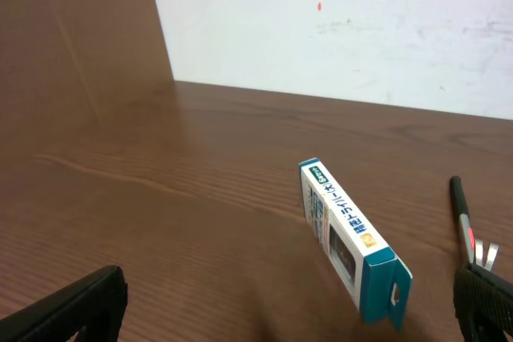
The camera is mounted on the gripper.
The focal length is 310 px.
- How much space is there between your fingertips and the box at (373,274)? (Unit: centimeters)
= 12.9
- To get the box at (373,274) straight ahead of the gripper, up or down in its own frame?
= down
